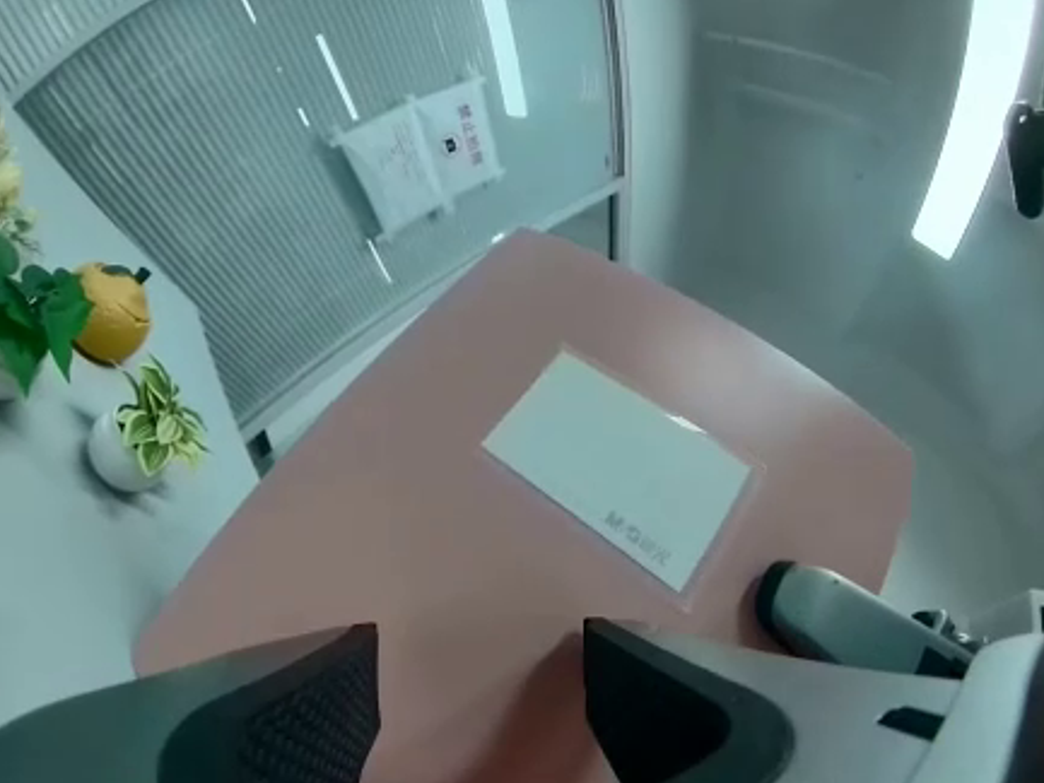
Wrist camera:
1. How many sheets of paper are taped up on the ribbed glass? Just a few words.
Two sheets
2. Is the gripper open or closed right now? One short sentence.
The gripper is open.
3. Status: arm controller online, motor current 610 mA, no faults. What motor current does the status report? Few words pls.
610 mA
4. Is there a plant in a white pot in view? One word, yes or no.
Yes
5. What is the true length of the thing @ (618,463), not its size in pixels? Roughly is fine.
around 6 cm
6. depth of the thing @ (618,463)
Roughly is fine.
I'd say 9 cm.
